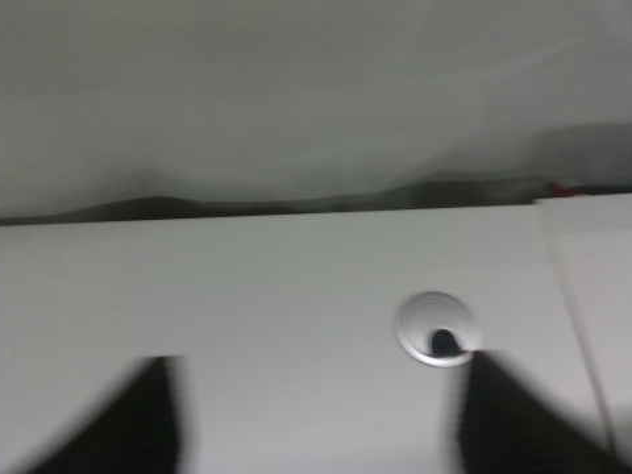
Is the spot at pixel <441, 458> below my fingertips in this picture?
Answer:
Yes
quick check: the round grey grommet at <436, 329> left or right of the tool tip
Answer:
right
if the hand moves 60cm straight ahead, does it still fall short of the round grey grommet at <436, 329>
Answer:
No
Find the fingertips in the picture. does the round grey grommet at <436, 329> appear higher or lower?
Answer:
Higher
